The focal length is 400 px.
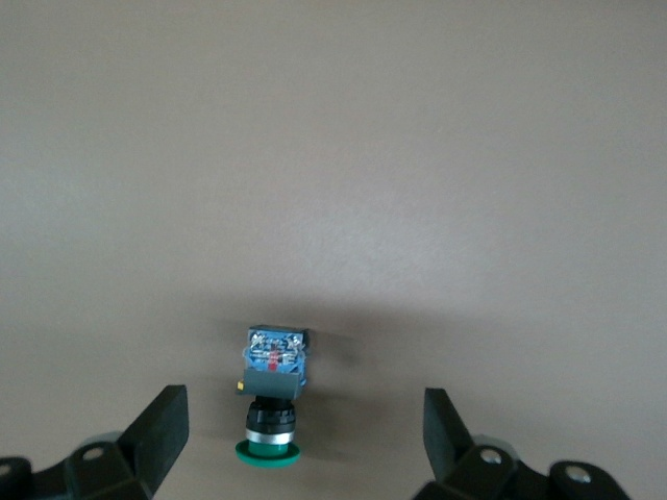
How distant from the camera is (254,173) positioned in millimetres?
270

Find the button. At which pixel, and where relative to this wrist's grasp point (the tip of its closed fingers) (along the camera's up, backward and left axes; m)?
(272, 396), offset (-0.023, -0.067, 0.026)

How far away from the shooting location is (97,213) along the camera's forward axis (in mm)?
275

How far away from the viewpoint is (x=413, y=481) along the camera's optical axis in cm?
25.0

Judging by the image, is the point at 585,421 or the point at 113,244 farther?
the point at 113,244

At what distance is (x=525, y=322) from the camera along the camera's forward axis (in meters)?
0.252

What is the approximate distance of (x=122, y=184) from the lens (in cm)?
27.5

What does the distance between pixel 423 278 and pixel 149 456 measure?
0.602ft

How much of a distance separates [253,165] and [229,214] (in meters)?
0.037

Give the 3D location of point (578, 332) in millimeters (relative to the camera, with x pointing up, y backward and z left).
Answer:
(-51, -250, -152)

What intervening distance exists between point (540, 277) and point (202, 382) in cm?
22.7

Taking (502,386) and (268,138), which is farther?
(268,138)

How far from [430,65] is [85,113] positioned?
241 millimetres

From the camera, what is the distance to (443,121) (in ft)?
0.867

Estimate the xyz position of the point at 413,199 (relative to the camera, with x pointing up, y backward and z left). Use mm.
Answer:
(34, -262, -50)

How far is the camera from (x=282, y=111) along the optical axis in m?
0.272

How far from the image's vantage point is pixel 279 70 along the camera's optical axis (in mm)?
274
